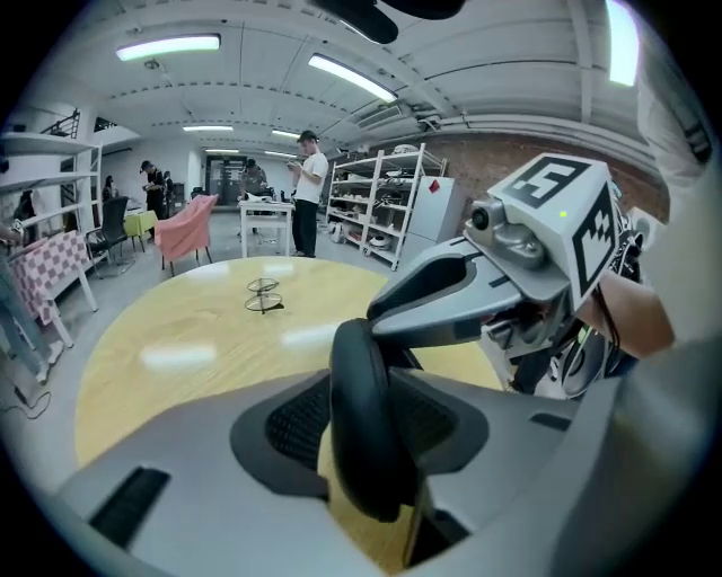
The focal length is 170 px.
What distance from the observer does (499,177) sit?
1.723 m

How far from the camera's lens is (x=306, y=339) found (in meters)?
0.217

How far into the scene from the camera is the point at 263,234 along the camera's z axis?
3.450m

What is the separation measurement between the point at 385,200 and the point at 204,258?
3020 millimetres

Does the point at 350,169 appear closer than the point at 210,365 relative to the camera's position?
No

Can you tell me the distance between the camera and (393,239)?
3.149m

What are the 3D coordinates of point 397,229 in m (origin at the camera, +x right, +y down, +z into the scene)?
(0.741, -1.121, 3.079)

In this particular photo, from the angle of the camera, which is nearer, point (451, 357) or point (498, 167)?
point (451, 357)

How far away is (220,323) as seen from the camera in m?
0.200

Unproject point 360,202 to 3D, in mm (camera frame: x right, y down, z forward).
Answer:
(42, -1823, 3368)

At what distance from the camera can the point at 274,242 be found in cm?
308.5

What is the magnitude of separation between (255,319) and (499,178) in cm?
303.5

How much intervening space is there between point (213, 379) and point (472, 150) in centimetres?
342.9

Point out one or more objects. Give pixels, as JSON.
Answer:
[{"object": "case", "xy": [367, 429]}]

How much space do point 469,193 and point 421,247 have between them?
1.186 m

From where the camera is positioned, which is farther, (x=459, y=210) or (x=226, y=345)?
(x=459, y=210)

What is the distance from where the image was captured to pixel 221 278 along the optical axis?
0.984ft

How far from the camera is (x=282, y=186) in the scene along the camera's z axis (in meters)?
5.658
